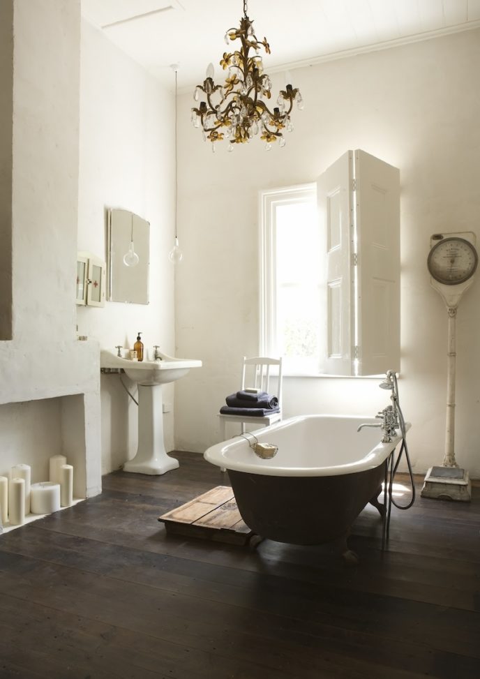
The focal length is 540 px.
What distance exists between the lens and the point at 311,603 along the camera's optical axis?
6.93ft

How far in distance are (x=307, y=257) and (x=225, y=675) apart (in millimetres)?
3573

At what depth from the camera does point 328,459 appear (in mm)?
3637

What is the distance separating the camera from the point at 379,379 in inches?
170

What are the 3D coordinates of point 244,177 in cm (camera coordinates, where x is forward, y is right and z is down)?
(486, 4, -144)

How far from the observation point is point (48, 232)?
322 centimetres

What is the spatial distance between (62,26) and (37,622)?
10.7 ft

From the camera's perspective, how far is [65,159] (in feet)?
11.0

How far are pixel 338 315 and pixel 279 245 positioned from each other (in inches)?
42.8

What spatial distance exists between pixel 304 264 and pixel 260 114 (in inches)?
85.7

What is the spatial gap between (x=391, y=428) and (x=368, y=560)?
692 mm

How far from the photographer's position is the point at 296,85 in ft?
15.6

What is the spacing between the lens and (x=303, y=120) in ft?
15.1

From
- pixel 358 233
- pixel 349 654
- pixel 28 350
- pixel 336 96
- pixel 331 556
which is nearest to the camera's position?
pixel 349 654

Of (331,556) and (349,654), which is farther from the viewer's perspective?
(331,556)

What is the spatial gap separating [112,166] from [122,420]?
6.58ft

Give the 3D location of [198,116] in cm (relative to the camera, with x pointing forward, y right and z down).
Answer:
(274, -21, -112)

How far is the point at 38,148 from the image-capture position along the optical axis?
3.16 m

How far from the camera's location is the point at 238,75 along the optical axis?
2633mm

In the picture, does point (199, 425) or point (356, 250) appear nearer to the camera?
point (356, 250)

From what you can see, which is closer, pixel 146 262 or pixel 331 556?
pixel 331 556

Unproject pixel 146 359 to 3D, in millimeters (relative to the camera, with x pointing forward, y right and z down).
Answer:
(4613, -790, 166)

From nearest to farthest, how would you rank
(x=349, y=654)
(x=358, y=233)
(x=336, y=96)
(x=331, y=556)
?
(x=349, y=654) < (x=331, y=556) < (x=358, y=233) < (x=336, y=96)
